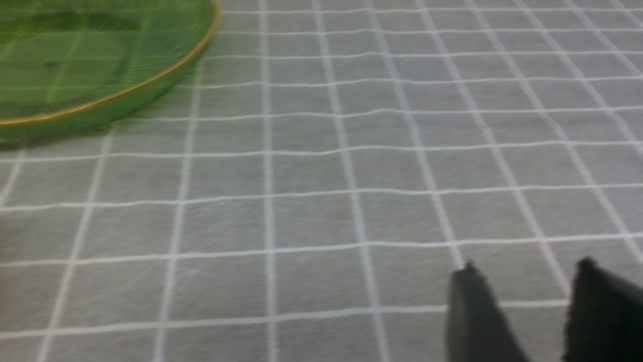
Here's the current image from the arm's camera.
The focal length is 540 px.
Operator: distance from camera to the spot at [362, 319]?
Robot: 25.9 cm
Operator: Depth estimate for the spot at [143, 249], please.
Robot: 28.5 cm
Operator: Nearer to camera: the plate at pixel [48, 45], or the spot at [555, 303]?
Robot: the spot at [555, 303]
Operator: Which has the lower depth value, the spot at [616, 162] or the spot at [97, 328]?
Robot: the spot at [97, 328]
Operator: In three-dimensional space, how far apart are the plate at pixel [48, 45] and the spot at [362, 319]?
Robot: 33.8 cm
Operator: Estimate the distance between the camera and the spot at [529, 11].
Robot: 52.0 cm
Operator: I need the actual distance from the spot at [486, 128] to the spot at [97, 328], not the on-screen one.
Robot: 27.3 cm
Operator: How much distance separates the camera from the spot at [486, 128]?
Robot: 37.6 cm
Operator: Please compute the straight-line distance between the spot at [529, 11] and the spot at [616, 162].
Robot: 22.5 cm
